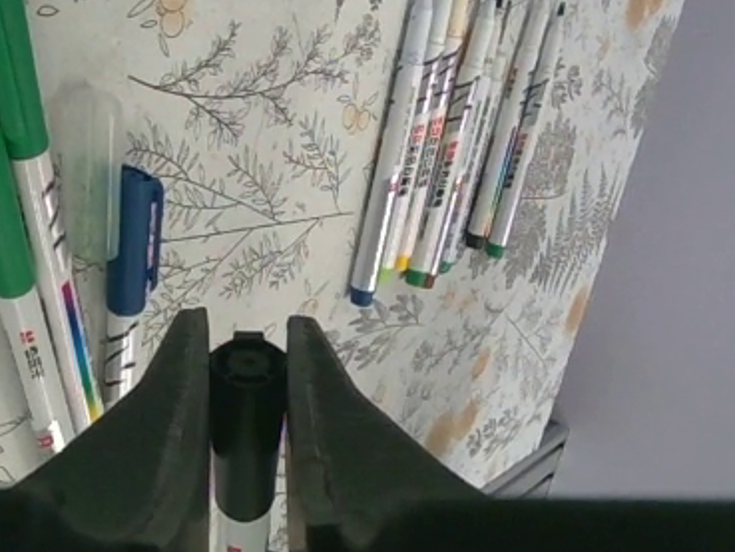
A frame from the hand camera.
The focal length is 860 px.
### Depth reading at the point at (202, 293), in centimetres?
27.5

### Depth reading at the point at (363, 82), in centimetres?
31.2

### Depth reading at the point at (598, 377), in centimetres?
76.7

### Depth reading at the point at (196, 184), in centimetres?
25.3

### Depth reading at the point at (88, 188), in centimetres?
20.6

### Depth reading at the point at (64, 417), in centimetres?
22.5

